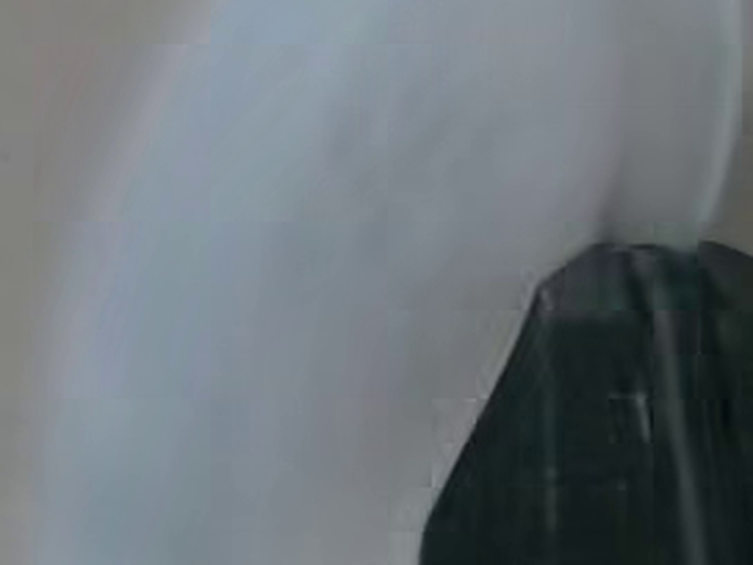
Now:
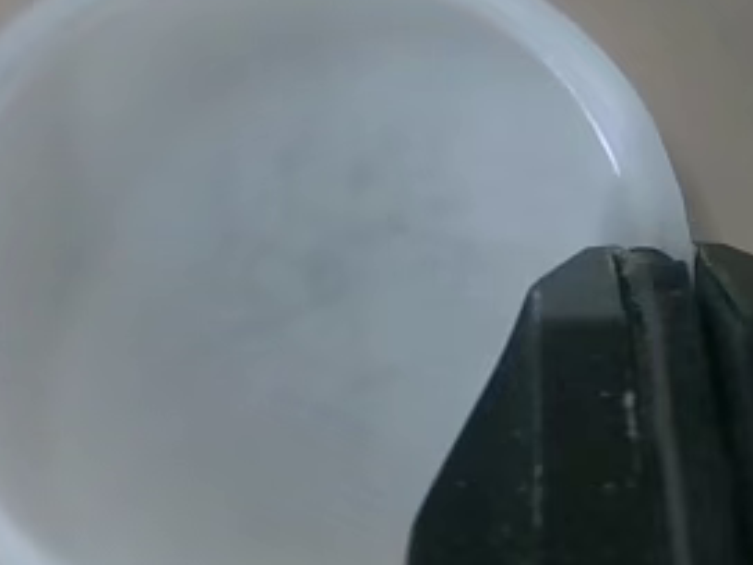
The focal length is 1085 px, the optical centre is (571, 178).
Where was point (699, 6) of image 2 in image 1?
out of view
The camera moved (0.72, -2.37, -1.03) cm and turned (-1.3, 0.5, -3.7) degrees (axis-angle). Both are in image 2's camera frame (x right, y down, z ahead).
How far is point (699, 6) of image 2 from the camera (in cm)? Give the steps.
Match in image 1: out of view, so can't triangulate
Depth by eye ≈ 10.2 cm
